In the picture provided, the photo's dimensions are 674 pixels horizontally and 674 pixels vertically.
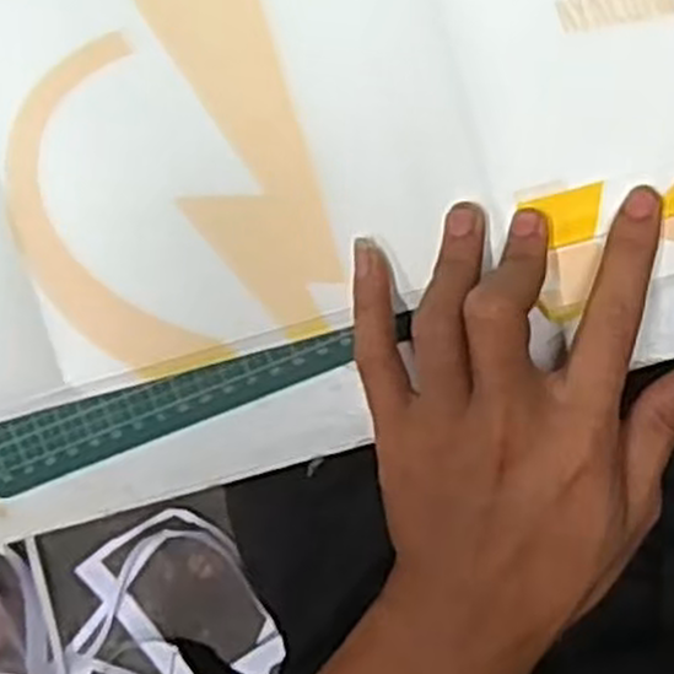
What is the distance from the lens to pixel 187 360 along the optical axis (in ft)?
1.221

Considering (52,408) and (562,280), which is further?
(52,408)

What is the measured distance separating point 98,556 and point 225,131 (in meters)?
0.918

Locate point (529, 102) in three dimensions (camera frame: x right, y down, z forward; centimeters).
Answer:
(6.7, -8.1, 32.9)

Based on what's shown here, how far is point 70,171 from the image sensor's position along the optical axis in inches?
14.28

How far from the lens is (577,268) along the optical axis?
33.4 centimetres

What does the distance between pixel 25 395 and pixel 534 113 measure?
0.219m

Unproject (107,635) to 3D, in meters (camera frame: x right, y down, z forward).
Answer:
(-0.266, 0.348, 1.192)

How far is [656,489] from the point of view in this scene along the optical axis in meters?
0.340

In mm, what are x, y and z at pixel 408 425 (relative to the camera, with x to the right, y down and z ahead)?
(25, 30, 337)

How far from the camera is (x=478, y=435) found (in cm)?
31.9

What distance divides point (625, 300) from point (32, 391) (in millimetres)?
224

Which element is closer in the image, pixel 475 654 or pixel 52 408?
pixel 475 654

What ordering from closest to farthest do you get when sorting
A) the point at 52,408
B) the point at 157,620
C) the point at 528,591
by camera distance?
1. the point at 528,591
2. the point at 52,408
3. the point at 157,620

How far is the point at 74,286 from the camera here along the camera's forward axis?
1.215 feet

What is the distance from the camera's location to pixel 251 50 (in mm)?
345

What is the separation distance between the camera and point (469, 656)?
33.9 centimetres

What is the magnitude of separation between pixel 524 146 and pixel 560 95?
0.069 ft

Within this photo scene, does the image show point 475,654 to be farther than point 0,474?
No

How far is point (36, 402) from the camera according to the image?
0.386m

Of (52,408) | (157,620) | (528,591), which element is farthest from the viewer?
(157,620)

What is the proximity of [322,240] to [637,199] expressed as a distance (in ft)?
0.369

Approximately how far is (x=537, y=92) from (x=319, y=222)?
90 millimetres
